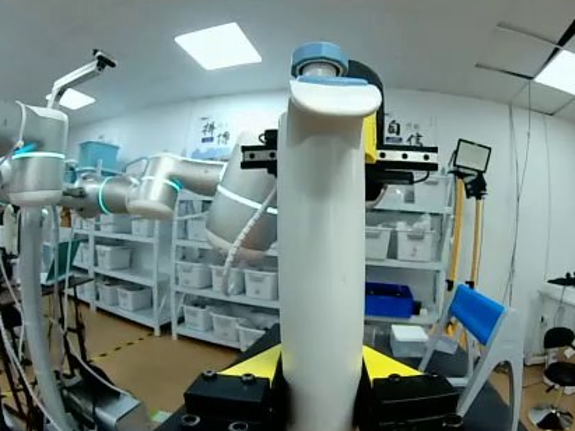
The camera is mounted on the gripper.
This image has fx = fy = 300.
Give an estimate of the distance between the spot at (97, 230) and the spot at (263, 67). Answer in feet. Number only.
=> 8.5
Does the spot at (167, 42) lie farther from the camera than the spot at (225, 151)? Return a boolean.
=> False
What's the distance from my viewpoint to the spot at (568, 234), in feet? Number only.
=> 6.6
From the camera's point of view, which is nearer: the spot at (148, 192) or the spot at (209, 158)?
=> spot at (148, 192)
